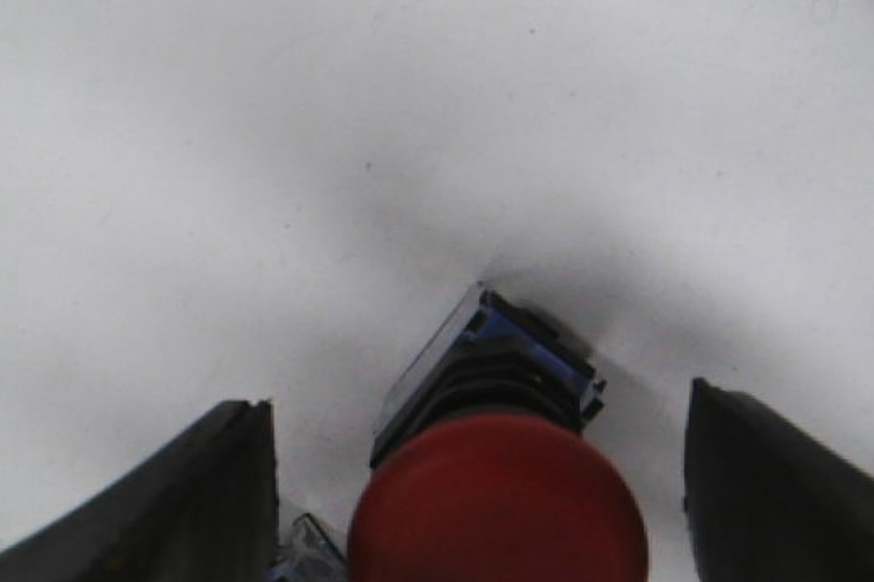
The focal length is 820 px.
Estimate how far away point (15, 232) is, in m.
0.170
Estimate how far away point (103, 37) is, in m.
0.163
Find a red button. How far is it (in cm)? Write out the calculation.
Location: (500, 540)
Edges: (348, 557), (647, 557)
Size in the image = 647 - 348 = 299 px
Real size ~ 3.8 cm
Distance from the camera = focal length * real size / size in the image = 820 * 3.8 / 299 = 10.4 cm
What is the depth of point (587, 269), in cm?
17.3
